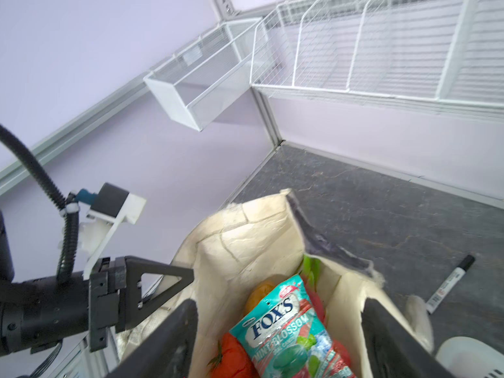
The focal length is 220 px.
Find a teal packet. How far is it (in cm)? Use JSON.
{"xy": [287, 332], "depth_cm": 32.3}
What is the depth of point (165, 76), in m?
0.51
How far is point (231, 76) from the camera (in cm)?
48.5
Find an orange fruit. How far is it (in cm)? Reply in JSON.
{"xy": [260, 292], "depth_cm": 39.2}
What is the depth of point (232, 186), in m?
0.79
